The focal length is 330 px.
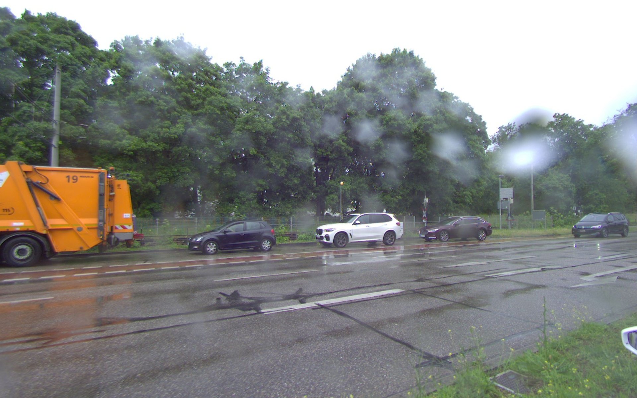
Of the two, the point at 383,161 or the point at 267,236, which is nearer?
the point at 267,236

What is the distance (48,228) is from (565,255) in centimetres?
1709

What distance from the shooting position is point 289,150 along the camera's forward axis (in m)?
30.7

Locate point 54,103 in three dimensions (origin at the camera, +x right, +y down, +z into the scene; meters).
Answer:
(-18.04, -6.40, 22.15)

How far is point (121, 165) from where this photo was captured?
25.1 meters

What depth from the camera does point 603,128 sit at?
35223mm

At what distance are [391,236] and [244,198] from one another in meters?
16.1

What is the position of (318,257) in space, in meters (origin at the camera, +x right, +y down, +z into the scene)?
(-0.13, 2.78, 16.92)

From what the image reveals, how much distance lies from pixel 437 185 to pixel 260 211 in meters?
20.4

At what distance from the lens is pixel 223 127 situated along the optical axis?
92.5 feet

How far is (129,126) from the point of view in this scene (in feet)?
94.6

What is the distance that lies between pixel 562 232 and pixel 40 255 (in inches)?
1324

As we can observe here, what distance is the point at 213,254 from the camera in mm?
13949

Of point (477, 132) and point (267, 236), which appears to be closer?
point (267, 236)

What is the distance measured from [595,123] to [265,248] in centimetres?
3851

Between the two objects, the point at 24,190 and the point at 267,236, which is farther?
the point at 267,236

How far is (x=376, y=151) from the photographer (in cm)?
3440

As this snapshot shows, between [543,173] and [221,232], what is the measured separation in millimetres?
57707

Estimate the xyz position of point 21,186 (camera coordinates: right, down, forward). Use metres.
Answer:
(-9.78, -0.46, 10.65)

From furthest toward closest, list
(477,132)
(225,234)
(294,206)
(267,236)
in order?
(477,132) > (294,206) > (267,236) > (225,234)

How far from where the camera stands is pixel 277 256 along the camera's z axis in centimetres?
1853

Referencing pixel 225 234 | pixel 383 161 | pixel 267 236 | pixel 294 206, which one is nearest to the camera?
pixel 225 234

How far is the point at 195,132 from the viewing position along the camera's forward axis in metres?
26.6
